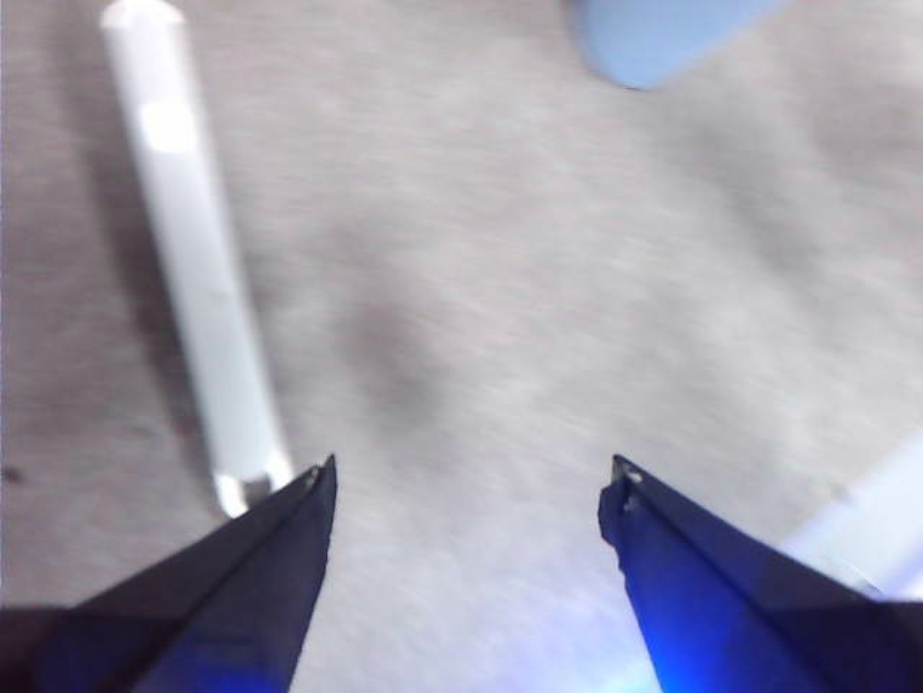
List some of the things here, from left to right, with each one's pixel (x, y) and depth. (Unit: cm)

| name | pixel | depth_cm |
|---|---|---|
| white plastic tube | [153, 71] | 20.1 |
| white plastic object | [870, 540] | 29.7 |

